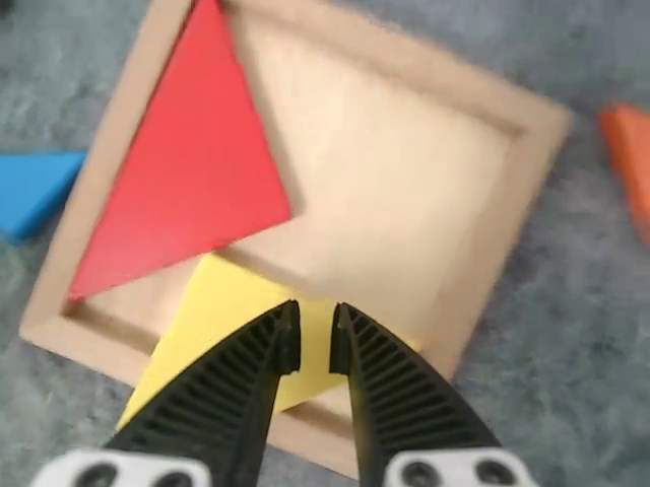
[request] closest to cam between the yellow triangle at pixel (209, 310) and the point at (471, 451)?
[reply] point at (471, 451)
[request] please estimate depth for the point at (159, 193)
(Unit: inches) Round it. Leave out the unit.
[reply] 5
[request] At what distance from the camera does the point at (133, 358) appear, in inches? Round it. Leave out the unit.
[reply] 5
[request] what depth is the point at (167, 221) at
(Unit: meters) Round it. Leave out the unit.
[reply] 0.13
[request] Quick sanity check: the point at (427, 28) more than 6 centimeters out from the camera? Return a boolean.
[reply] True
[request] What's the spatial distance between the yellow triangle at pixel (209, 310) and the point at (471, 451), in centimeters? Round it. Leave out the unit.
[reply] 8
